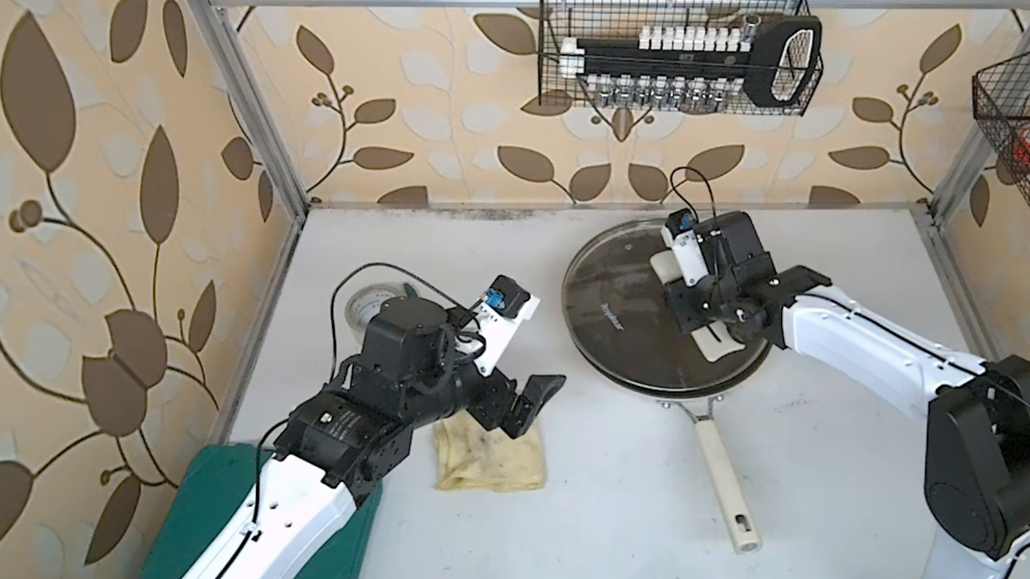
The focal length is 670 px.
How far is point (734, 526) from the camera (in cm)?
74.7
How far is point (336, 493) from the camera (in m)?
0.488
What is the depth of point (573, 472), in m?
0.912
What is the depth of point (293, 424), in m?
0.519
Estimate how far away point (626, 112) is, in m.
1.108
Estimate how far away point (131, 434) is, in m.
0.821
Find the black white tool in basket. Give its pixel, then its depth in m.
(668, 63), 0.847 m
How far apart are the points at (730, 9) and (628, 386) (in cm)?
53.9
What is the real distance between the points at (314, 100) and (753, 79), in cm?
69.5
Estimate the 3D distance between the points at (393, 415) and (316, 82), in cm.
70.9
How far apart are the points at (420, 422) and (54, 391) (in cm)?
42.1
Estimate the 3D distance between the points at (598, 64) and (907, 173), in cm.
67.2
